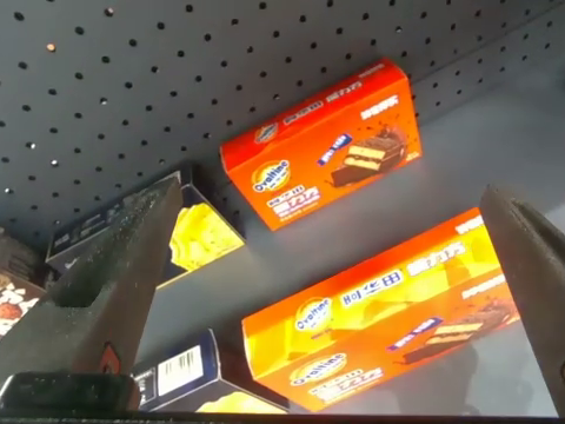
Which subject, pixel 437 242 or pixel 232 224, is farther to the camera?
pixel 232 224

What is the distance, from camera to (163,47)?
0.303 meters

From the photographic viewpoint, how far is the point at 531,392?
0.239 metres

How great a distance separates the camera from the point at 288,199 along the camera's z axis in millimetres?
386

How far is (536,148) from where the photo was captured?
341mm

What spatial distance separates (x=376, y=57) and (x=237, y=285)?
0.844ft

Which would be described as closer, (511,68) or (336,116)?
(336,116)

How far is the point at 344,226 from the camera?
37.8cm

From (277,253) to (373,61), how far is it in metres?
0.207

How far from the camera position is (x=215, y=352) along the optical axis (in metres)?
0.227

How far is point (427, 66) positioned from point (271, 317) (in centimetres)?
28.8

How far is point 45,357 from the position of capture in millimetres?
67

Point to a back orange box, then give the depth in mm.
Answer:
(324, 147), 351 mm

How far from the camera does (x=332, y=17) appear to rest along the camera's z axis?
1.045 feet

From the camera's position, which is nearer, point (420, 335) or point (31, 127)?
point (420, 335)

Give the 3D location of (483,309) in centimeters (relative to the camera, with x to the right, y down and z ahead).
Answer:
(12.4, 6.0, 23.0)

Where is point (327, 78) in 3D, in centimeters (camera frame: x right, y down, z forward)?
(4.2, -12.4, 35.6)

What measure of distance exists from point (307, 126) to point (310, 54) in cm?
6.4
